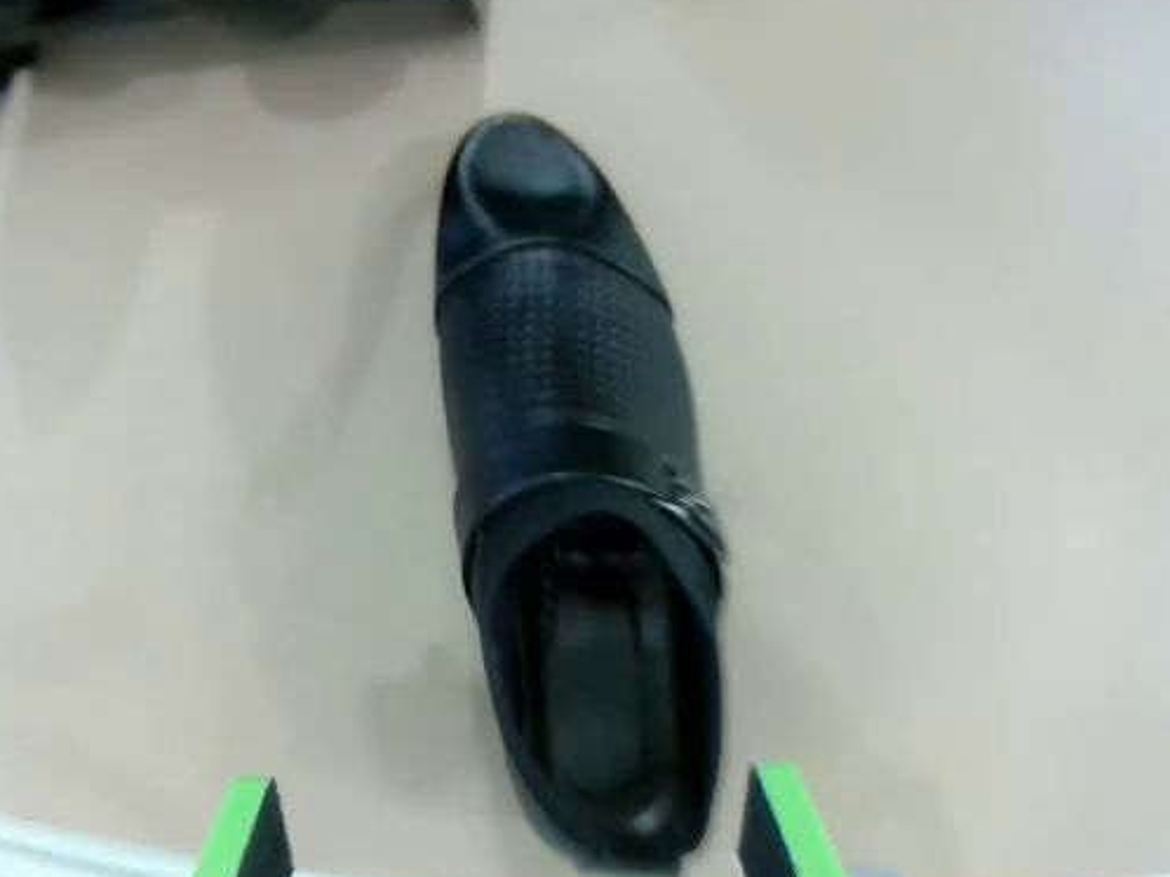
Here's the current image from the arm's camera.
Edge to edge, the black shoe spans 3.0 inches.
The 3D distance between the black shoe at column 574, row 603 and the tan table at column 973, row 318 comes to 8.8 inches.
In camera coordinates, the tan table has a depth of 12.3 inches.
